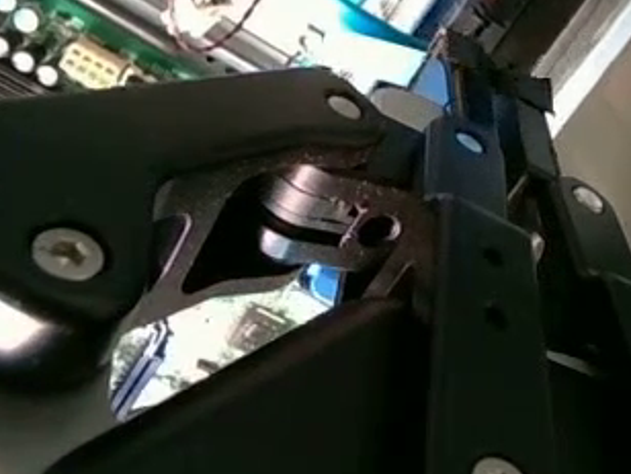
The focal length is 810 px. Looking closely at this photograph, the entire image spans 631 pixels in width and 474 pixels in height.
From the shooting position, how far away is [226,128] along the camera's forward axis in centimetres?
9.7

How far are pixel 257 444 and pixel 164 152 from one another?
0.034m

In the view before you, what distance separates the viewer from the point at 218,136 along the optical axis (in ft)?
0.311

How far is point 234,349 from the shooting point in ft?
1.223

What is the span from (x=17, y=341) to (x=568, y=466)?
51 millimetres

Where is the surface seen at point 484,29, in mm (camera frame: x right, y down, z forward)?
(36, -44, 167)

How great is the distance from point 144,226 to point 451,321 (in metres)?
0.031

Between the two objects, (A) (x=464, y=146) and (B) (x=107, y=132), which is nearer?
(B) (x=107, y=132)

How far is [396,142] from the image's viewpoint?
11.8 cm

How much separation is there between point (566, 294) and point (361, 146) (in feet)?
0.111

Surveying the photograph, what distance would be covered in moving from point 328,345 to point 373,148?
39mm

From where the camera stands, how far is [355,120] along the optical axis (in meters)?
0.109

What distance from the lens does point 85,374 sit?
0.076 meters

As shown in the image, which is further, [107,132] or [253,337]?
[253,337]

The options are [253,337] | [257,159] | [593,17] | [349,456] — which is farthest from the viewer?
[253,337]

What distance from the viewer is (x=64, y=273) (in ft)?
0.238

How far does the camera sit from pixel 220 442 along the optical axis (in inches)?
2.73

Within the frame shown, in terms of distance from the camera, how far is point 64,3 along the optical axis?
1.000 ft

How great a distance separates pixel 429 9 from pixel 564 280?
84mm

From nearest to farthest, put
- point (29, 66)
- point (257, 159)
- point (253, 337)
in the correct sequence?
point (257, 159) → point (29, 66) → point (253, 337)

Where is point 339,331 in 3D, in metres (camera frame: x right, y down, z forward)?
(0.003, 0.010, 0.085)

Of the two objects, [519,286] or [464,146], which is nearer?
[519,286]

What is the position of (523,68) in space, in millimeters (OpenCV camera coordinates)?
(45, -36, 170)
